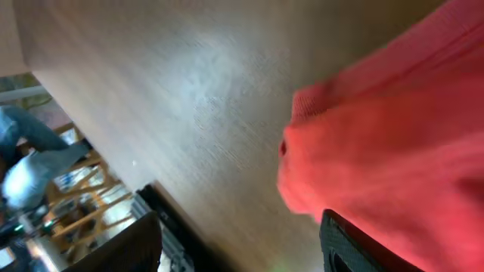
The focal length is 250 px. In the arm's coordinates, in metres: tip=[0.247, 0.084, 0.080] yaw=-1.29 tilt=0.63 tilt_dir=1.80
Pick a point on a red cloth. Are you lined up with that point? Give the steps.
Red cloth: pixel (382, 146)
Going straight down, the gripper lands at: (321, 143)
Error right in the image ~ 0.035 m
Error up in the image ~ 0.009 m
Image right, in the arm's axes = (cos(yaw), sin(yaw)) = (cos(-1.29), sin(-1.29)) = (0.277, -0.961)
Image up, in the arm's axes = (-sin(yaw), cos(yaw)) = (0.961, 0.277)
Move = error right * image right + error up * image up = 0.035 * (0.277, -0.961) + 0.009 * (0.961, 0.277) = (0.018, -0.031) m
New position = tip + move = (0.247, 0.084) + (0.018, -0.031) = (0.265, 0.053) m
Length of the move = sqrt(0.018**2 + (-0.031)**2) = 0.036 m
Lined up (within 0.02 m)? 0.036 >= 0.02, so no
